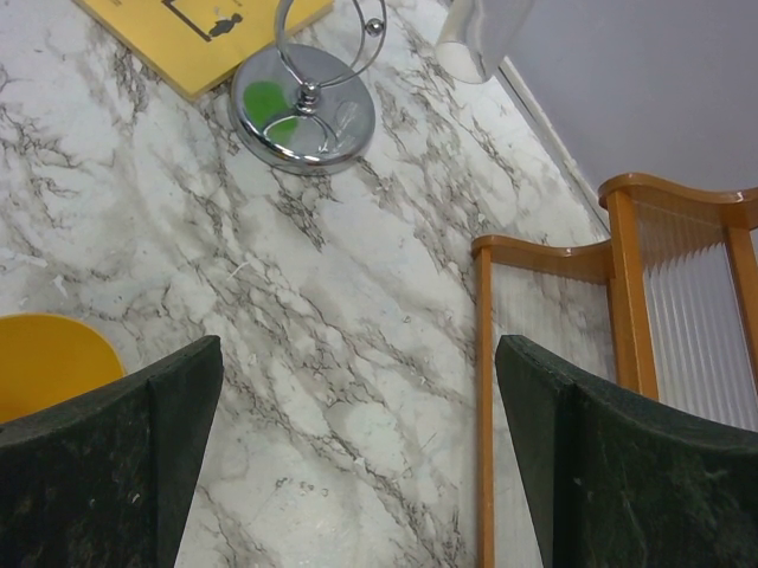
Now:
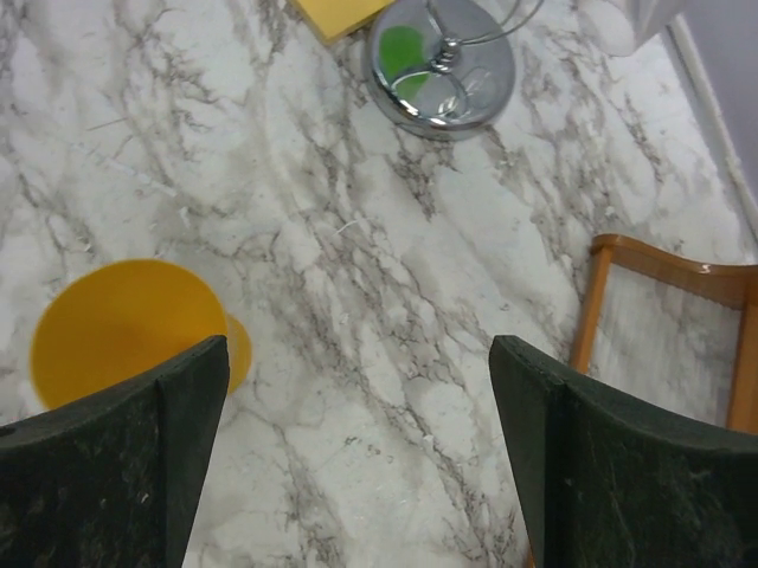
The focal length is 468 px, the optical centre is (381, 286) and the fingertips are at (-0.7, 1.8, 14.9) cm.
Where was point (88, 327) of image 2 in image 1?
out of view
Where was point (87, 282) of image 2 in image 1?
out of view
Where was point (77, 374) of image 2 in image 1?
out of view
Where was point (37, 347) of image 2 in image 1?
out of view
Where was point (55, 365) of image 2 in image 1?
out of view
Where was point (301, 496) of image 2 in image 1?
[238, 555]
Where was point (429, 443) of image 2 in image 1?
[361, 466]
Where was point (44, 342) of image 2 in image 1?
out of view
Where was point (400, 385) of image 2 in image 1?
[321, 414]
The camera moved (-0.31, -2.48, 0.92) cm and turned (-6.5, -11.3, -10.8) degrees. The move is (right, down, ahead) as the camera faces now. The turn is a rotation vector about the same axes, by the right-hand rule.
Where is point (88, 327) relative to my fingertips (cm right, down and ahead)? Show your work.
In image 1: out of view, so can't triangulate
Estimated depth ~ 22.6 cm
Right of the camera ~ -14.3 cm
Down from the camera ~ 2.0 cm
From the fingertips = (right, down, depth) - fingertips = (-14.3, 2.0, 22.6) - (-0.7, 1.8, 14.9) = (-13.6, 0.2, 7.7) cm
Would closing now pinch that exact spot? no
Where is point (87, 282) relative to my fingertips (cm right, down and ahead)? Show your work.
In image 1: out of view, so can't triangulate
Estimated depth ~ 21.2 cm
Right of the camera ~ -13.5 cm
Down from the camera ~ -0.2 cm
From the fingertips = (right, down, depth) - fingertips = (-13.5, -0.2, 21.2) - (-0.7, 1.8, 14.9) = (-12.8, -2.0, 6.3) cm
Would closing now pinch that exact spot? no
